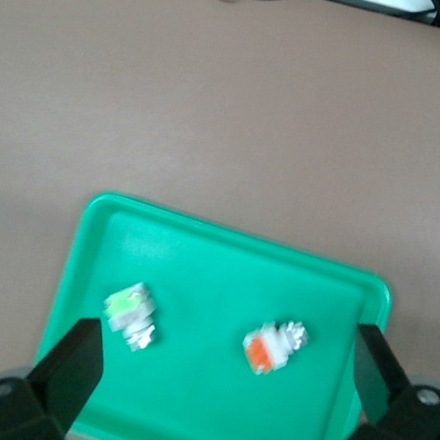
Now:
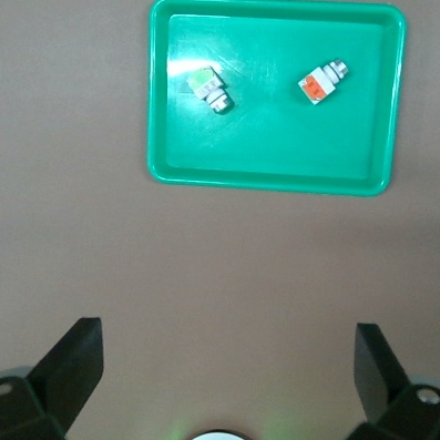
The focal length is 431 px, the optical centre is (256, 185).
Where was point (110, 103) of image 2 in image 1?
[6, 298]
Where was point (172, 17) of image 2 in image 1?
[112, 217]
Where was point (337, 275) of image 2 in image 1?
out of view
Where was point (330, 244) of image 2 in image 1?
out of view
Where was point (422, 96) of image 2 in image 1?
hidden
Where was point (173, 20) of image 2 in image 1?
[112, 221]
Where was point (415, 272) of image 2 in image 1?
out of view
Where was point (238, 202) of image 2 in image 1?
out of view
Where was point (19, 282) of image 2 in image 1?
out of view
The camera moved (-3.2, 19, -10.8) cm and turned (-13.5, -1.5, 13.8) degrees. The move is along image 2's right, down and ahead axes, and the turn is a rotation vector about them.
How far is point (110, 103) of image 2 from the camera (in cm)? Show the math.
Match in image 1: (6, 298)
Lens distortion: small
Without the rotation = (6, 298) rotated by (13.5, 1.5, -13.8) degrees = (52, 245)
Parallax in y = 245 - 103 = 142 px
Pixels from centre = 245 - 185 = 60 px
Depth = (focal length * move down - pixels from centre * move ahead) / parallax = (431 * 19 - 60 * (-10.8)) / 142 = (8189 - (-648)) / 142 = 8837 / 142 = 62.2 cm
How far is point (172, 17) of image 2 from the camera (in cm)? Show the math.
Match in image 1: (112, 217)
Lens distortion: small
Without the rotation = (112, 217) rotated by (13.5, 1.5, -13.8) degrees = (124, 148)
Parallax in y = 148 - 17 = 131 px
Pixels from centre = 148 - 185 = -37 px
Depth = (focal length * move down - pixels from centre * move ahead) / parallax = (431 * 19 - (-37) * (-10.8)) / 131 = (8189 - 399.6) / 131 = 7789.4 / 131 = 59.5 cm
